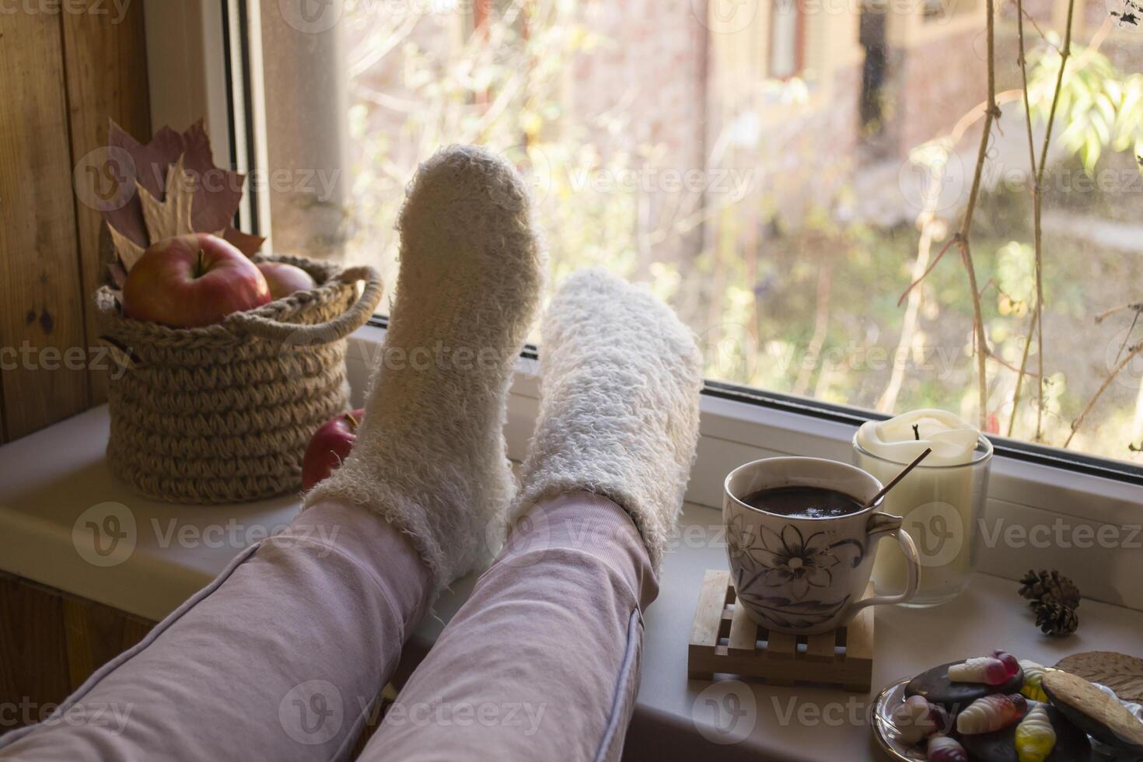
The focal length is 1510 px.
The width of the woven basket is 20.6 centimeters.
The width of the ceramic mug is 11.2 centimeters.
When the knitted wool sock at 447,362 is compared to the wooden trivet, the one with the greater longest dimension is the knitted wool sock.
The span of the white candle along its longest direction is 11.1 centimeters.
